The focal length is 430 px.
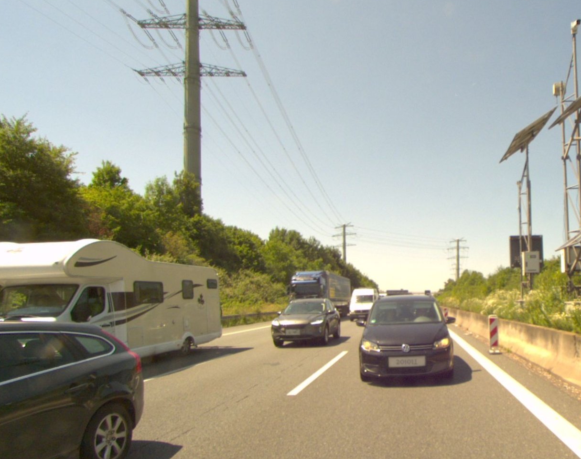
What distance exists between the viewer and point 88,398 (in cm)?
422

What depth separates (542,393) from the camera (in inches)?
237

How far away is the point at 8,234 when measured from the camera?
2589cm

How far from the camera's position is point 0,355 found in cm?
392

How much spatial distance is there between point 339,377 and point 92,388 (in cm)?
569

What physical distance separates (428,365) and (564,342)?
8.42 feet

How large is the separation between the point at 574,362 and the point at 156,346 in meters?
10.2

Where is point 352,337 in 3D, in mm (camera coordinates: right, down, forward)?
(2729, 4662, 18491)

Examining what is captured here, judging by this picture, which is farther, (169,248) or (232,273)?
(232,273)

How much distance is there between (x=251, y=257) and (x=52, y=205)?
1286 inches

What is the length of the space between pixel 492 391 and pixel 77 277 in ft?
28.3

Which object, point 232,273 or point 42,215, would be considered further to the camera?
point 232,273

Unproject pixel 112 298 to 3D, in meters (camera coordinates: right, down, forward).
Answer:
(-3.92, 1.71, 11.53)

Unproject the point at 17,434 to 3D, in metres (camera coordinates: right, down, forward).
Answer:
(-1.87, 1.49, 3.55)

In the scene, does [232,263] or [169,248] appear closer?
[169,248]

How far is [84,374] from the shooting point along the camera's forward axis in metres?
4.49

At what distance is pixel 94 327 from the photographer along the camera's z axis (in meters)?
10.8

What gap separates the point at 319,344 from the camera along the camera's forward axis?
16.3 metres

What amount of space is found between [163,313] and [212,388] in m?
4.40

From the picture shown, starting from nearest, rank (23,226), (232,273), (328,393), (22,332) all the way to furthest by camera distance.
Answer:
(328,393)
(22,332)
(23,226)
(232,273)

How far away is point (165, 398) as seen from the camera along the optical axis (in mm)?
8325

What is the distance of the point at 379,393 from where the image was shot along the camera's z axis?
7.21 meters

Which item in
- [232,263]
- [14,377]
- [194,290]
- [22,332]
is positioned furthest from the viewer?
[232,263]
